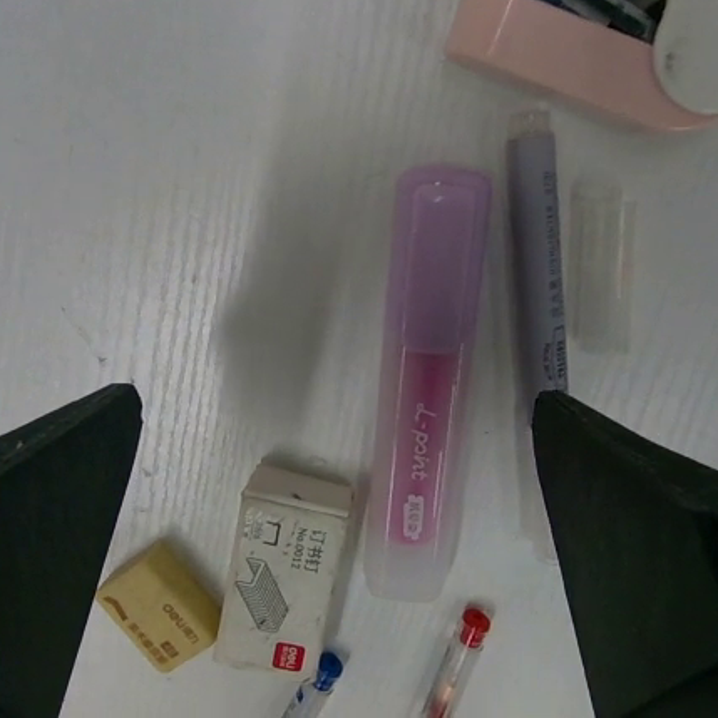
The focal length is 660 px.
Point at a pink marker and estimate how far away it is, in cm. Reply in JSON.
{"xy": [442, 200], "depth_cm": 15.3}
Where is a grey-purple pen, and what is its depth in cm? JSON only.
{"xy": [533, 144], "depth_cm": 15.7}
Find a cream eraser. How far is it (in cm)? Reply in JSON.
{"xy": [153, 596], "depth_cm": 18.5}
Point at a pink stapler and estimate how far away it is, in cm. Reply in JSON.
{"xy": [621, 22], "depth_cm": 13.9}
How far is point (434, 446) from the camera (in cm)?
16.9
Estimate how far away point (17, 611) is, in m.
0.10
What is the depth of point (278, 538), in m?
0.17
